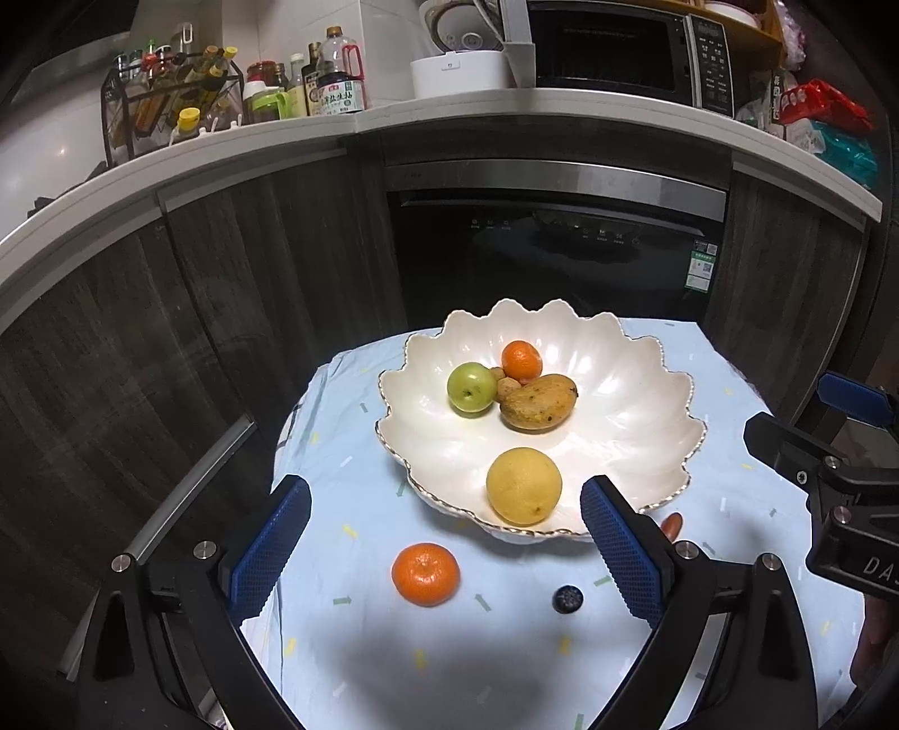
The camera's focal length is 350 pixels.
Does the white scalloped bowl located at <632, 429> appear somewhere other than left of the photo's centre?
[A] yes
[B] no
A
A rope from the camera is just long enough to reach the blueberry. Would it reach the green apple too?
[A] no
[B] yes
A
If I nudge the blueberry away from the small orange located at <426, 569>, which way does it travel in the photo, left or right?
[A] right
[B] left
A
If two balls were rolled at equal speed straight from the camera, one to the small orange located at <426, 569> and one to the green apple, which object would be hit later, the small orange located at <426, 569> or the green apple?
[A] the small orange
[B] the green apple
B
Which horizontal direction in the image must a gripper holding the blueberry go to deliver it to the small orange located at <426, 569>, left or right?
[A] right
[B] left
B
Cropping in from just one edge, from which edge, top or bottom, would the green apple survive longer than the blueberry?
[A] bottom
[B] top
A
